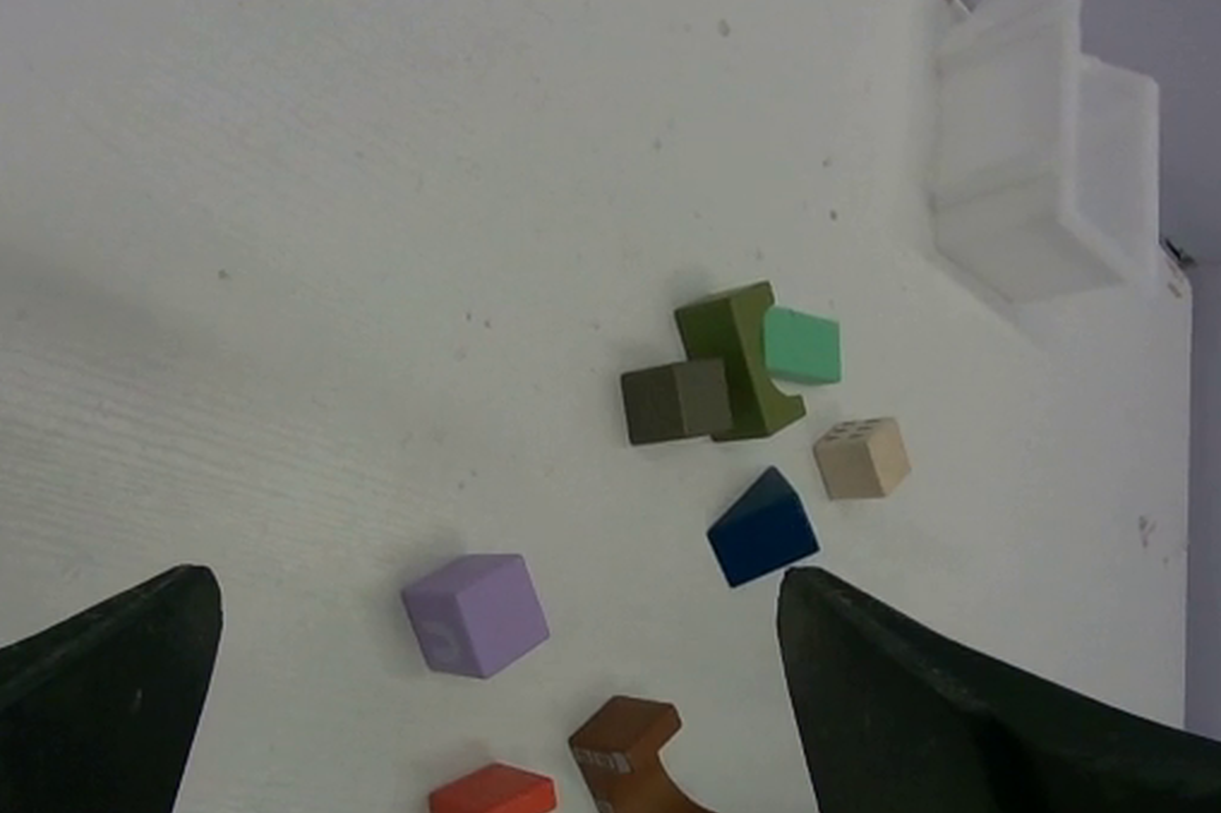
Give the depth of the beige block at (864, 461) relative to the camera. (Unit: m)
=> 0.432 m.
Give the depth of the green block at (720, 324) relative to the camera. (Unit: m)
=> 0.376 m.
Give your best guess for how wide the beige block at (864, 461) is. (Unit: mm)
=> 40 mm.
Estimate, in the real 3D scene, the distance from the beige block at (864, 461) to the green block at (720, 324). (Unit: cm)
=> 11.0 cm.
